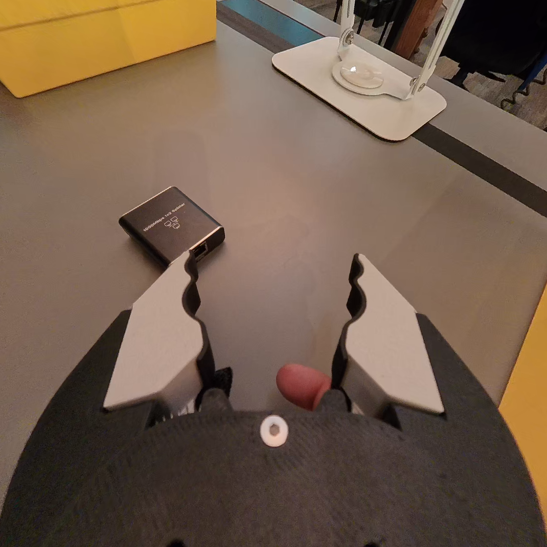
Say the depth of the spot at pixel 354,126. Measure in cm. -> 28.8
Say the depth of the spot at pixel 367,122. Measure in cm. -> 28.9
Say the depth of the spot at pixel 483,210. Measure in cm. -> 24.8
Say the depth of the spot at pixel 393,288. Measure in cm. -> 9.9
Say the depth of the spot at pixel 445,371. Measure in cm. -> 6.6
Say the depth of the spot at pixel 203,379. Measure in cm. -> 7.3
